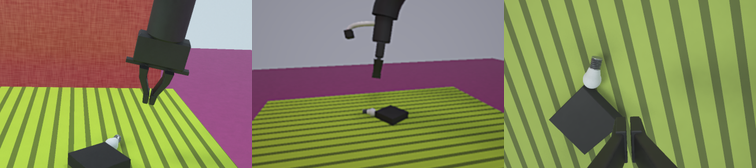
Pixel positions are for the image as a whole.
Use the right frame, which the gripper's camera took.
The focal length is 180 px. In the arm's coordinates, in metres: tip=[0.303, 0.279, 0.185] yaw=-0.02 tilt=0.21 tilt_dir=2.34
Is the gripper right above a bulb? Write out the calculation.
Bulb: pixel (593, 73)
Where the gripper would land: (637, 85)
Gap right in the picture ≈ -0.049 m
Gap up in the picture ≈ 0.021 m
Picture right, in the arm's axes = (cos(yaw), sin(yaw)) = (cos(-0.02), sin(-0.02)) = (1.000, -0.020)
Picture up, in the arm's axes = (-sin(yaw), cos(yaw)) = (0.020, 1.000)
Move = gap right × picture right + gap up × picture up = -0.049 × (1.000, -0.020) + 0.021 × (0.020, 1.000) = (-0.049, 0.022) m
New position = tip + move = (0.303, 0.279) + (-0.049, 0.022) = (0.254, 0.301) m
Distance to move = √((-0.049)² + 0.022²) = 0.054 m
Lined up (within 0.02 m)? 0.054 ≥ 0.02, so no
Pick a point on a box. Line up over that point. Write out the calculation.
Box: pixel (586, 119)
Where the gripper would land: (637, 85)
Gap right in the picture ≈ -0.064 m
Gap up in the picture ≈ -0.037 m
Picture right, in the arm's axes = (cos(yaw), sin(yaw)) = (cos(-0.02), sin(-0.02)) = (1.000, -0.020)
Picture up, in the arm's axes = (-sin(yaw), cos(yaw)) = (0.020, 1.000)
Move = gap right × picture right + gap up × picture up = -0.064 × (1.000, -0.020) + (-0.037) × (0.020, 1.000) = (-0.065, -0.036) m
New position = tip + move = (0.303, 0.279) + (-0.065, -0.036) = (0.238, 0.243) m
Distance to move = √((-0.065)² + (-0.036)²) = 0.074 m
Lined up before the move (within 0.02 m)? 0.074 ≥ 0.02, so no
